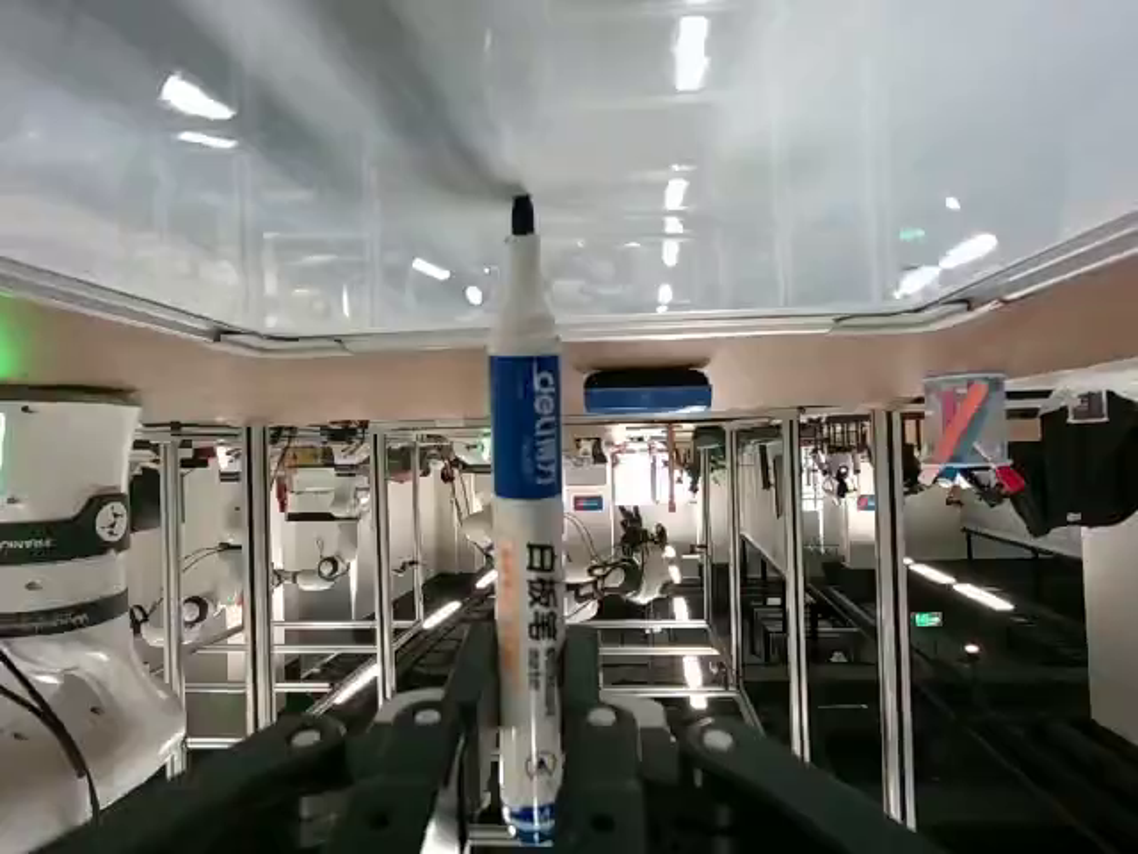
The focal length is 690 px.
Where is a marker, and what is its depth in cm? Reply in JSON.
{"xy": [523, 534], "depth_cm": 13.0}
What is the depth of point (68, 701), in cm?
61.7
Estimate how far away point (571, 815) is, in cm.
7.8
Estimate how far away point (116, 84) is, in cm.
9.2
